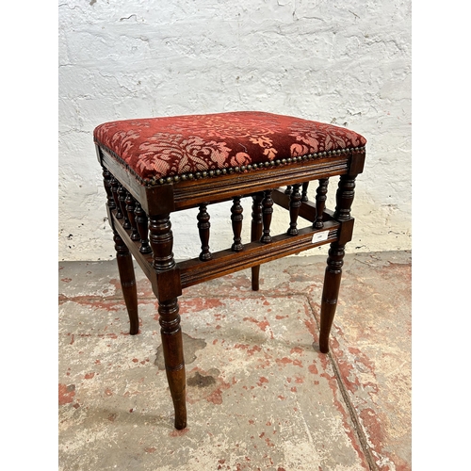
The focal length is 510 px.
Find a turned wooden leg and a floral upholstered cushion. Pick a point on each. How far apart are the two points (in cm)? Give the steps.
Turned wooden leg: at (170, 312), depth ≈ 90.3 cm
Floral upholstered cushion: at (218, 141), depth ≈ 85.1 cm
Offset across the image ≈ 30.7 cm
Depth offset = 90.3 - 85.1 = 5.2 cm
Distance = √(offset across the image² + depth offset²) = √(30.7² + 5.2²) = 31.1 cm
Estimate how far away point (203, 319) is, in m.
1.354
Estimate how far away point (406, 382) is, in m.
1.133
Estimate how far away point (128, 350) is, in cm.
123.2
